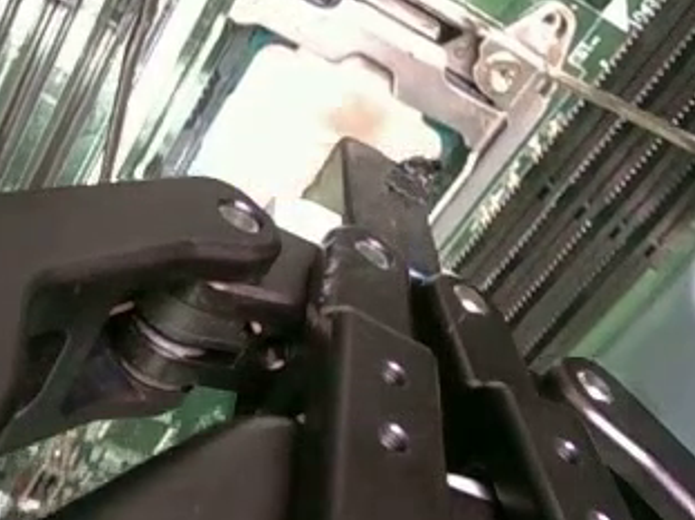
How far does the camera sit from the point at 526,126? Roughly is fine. 19 cm
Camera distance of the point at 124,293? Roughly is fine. 10 cm
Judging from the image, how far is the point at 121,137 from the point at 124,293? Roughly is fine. 9 cm
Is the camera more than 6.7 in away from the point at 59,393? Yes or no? no
